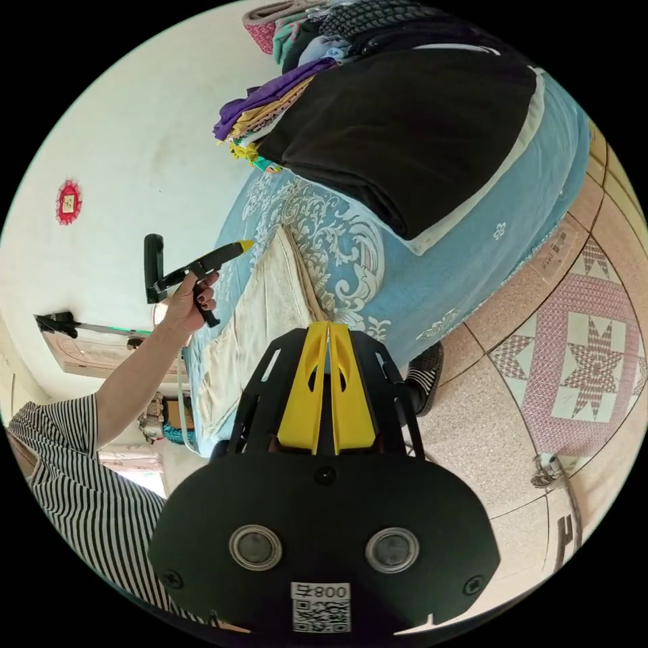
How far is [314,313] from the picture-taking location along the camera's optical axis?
28.4 centimetres

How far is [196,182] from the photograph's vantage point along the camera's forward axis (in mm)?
737

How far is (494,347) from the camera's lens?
0.57m

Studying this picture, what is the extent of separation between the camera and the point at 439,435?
68.7 cm

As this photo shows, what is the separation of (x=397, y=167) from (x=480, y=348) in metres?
0.79

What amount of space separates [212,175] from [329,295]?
116.5 cm

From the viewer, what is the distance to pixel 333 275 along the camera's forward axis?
27.9cm

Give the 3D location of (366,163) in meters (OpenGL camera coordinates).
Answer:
(0.033, 0.135, -0.117)

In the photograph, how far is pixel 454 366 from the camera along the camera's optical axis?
685 mm

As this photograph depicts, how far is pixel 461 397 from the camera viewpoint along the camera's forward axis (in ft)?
2.12

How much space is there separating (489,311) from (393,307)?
2.155 ft

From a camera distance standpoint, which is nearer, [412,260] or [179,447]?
[412,260]

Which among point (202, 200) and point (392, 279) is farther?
point (202, 200)

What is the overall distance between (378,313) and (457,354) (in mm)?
642

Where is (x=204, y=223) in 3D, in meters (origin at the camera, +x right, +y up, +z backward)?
(-0.792, 0.688, -0.970)

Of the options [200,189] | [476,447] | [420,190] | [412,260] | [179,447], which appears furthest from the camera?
[179,447]

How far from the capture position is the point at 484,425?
551 millimetres

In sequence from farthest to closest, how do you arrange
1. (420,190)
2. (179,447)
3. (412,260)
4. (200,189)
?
(179,447), (200,189), (412,260), (420,190)

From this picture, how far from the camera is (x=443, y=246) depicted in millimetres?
196

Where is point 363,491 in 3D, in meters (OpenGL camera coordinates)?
(0.010, -0.045, -0.041)

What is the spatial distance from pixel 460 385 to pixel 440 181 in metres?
0.81

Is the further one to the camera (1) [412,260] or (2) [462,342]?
(2) [462,342]

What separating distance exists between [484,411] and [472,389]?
0.11 metres
